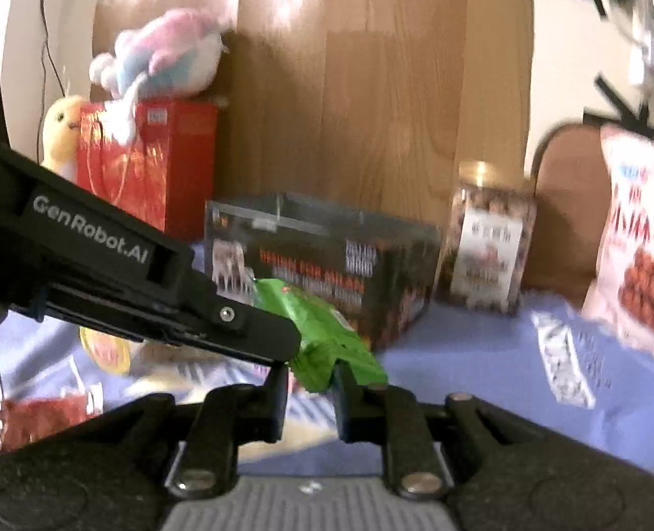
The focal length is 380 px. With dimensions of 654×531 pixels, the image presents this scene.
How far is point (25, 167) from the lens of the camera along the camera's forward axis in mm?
77

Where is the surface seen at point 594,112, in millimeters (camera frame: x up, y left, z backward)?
(194, -337, -364)

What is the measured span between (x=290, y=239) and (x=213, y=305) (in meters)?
0.19

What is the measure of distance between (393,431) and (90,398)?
20.4 cm

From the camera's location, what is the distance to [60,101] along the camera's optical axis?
47.8cm

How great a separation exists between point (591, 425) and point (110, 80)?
64.0cm

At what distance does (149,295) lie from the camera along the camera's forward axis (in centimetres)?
10.3

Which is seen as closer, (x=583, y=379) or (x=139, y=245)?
(x=139, y=245)

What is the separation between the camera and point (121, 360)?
21.6 cm

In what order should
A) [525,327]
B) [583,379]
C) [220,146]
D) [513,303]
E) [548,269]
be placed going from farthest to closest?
[220,146], [548,269], [513,303], [525,327], [583,379]

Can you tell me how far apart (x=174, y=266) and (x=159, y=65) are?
1.290ft

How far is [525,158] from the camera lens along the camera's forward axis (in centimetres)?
41.7

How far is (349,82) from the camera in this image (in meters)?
0.45

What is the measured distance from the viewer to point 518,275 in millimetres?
365

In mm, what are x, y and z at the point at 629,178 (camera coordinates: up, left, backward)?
(99, -335, -316)

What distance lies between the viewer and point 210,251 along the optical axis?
1.186 ft

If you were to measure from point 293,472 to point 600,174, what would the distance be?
0.45m

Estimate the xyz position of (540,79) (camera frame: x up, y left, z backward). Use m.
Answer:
(0.232, -0.266, -0.377)

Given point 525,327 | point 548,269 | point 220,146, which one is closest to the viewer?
point 525,327

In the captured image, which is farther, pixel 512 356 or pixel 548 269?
pixel 548 269

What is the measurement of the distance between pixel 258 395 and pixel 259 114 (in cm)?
48.7

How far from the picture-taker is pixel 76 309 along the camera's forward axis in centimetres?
14.1
